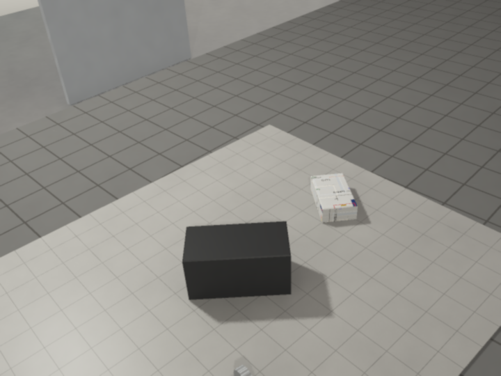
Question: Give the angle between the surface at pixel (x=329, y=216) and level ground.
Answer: 90°.

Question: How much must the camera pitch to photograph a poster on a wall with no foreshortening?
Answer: 36°.

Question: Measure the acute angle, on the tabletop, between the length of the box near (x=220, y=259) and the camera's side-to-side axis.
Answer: 2°.

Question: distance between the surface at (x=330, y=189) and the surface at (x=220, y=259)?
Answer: 155 millimetres.

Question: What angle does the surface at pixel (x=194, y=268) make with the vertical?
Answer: 0°.

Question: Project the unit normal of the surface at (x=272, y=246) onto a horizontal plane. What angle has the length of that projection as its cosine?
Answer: 90°.

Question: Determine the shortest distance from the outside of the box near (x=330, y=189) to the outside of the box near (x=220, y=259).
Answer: 57 millimetres.

